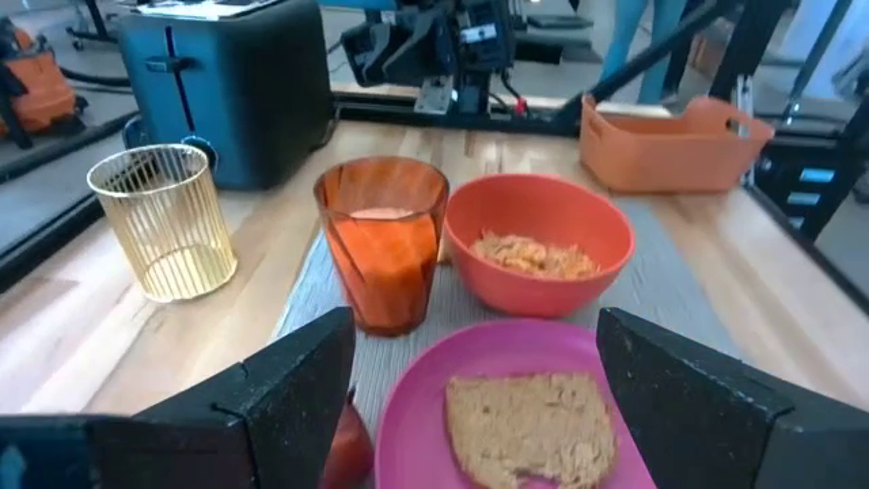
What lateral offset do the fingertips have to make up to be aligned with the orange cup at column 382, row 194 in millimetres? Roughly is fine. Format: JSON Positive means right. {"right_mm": -54}
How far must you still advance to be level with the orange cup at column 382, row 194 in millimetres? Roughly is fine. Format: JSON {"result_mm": 237}
